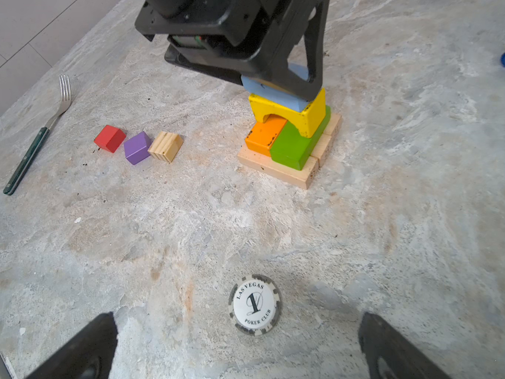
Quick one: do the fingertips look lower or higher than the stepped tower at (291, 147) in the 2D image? lower
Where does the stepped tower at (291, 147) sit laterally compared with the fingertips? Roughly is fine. right: 5cm
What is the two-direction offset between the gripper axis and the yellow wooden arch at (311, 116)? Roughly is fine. right: 6cm, up: 4cm
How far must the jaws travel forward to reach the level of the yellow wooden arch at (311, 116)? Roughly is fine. approx. 14cm
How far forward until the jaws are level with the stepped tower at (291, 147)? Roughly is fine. approx. 14cm
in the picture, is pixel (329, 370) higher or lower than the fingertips lower
